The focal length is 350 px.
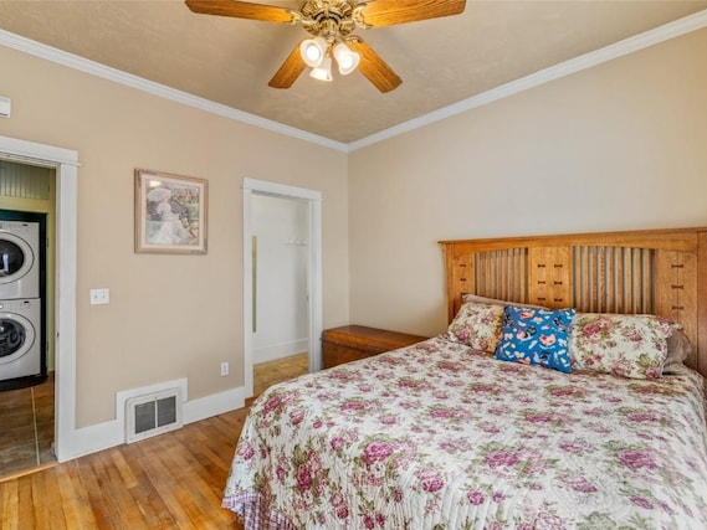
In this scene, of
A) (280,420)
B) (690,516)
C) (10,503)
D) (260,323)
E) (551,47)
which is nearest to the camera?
(690,516)

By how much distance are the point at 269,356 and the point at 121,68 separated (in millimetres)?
3468

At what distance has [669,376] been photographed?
184cm

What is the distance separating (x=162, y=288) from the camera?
2.76 meters

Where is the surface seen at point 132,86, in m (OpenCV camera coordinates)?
(-1.65, -1.34, 2.60)

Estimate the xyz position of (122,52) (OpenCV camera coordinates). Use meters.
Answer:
(-1.51, -1.39, 2.27)

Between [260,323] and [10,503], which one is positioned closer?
[10,503]

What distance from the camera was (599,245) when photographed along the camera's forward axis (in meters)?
2.32

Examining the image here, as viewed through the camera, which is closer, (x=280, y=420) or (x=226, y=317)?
(x=280, y=420)

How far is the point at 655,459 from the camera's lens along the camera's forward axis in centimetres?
106

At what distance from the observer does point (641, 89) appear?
2.24m

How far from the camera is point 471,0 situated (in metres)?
1.86

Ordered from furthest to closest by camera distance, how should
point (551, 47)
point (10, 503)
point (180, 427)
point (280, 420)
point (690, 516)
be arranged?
point (180, 427), point (551, 47), point (10, 503), point (280, 420), point (690, 516)

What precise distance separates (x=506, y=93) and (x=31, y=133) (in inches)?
132

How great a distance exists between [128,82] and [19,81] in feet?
2.05

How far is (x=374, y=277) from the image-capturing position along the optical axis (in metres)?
3.87

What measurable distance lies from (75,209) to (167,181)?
2.12ft

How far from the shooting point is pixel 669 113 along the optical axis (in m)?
2.15

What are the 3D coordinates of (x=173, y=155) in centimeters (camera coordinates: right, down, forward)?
(-145, -88, 282)

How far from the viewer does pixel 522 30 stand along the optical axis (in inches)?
83.3

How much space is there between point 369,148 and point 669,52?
8.05ft

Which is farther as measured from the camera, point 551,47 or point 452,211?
point 452,211

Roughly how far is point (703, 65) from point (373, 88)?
2.00 meters
